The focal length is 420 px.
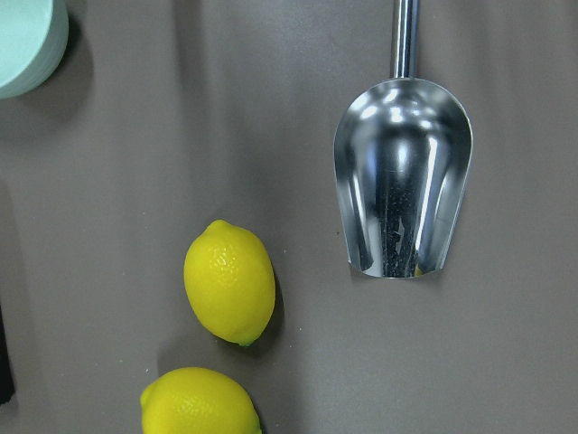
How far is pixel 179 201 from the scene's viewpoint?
0.356m

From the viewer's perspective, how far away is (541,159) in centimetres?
32.4

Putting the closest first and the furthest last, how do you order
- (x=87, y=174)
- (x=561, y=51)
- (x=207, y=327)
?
(x=207, y=327) < (x=561, y=51) < (x=87, y=174)

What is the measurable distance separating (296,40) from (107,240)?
0.235 meters

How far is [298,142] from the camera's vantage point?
0.347 m

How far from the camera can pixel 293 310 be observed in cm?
34.2

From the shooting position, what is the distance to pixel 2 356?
0.365 metres

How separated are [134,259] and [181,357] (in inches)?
3.63

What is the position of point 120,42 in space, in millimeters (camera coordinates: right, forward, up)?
(-150, 368, 152)

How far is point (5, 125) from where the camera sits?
0.378 m

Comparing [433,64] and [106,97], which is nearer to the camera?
[433,64]

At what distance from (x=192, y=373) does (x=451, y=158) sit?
9.66 inches

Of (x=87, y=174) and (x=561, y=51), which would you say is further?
(x=87, y=174)

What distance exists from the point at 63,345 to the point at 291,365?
7.87 inches

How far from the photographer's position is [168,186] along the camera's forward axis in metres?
0.358

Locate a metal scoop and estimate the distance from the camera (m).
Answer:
(404, 181), 0.302 m

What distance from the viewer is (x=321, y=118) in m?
0.346

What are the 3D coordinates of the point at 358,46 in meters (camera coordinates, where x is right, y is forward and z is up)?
(0.056, 0.344, 0.139)
